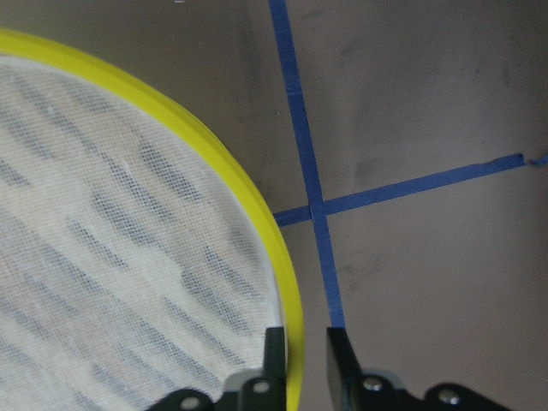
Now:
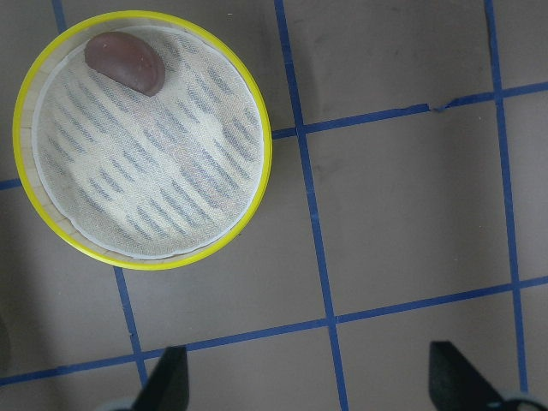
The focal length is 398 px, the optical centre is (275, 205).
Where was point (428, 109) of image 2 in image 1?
[523, 162]
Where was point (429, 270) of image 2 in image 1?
[509, 397]
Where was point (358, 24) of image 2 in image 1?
[416, 20]
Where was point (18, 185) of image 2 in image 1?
out of view
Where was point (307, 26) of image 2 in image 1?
[327, 24]
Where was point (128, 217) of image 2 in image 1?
out of view
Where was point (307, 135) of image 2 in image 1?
[329, 218]
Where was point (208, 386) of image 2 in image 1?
out of view
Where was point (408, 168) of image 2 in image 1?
[487, 257]
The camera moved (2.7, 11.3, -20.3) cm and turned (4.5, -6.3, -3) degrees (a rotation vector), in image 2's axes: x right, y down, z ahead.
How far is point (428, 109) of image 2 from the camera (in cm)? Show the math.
Same point in image 1: (523, 162)
Lens distortion: small
Without the rotation = (523, 162) rotated by (-4.5, 6.3, 3) degrees = (588, 206)
Disparity in x = 588 - 428 = 160 px
Pixels from centre = 588 - 275 = 313 px
Depth = (focal length × move right - pixels from centre × move ahead) / disparity = (398 × 2.7 - 313 × (-20.3)) / 160 = (1074.6 - (-6353.9)) / 160 = 7428.5 / 160 = 46.4 cm
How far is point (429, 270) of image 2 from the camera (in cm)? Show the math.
Same point in image 1: (509, 397)
Lens distortion: small
Without the rotation = (509, 397) rotated by (-4.5, 6.3, 3) degrees = (572, 469)
Disparity in y = 469 - 270 = 199 px
Pixels from centre = 469 - 205 = 264 px
Depth = (focal length × move down - pixels from centre × move ahead) / disparity = (398 × 11.3 - 264 × (-20.3)) / 199 = (4497.4 - (-5359.2)) / 199 = 9856.6 / 199 = 49.5 cm
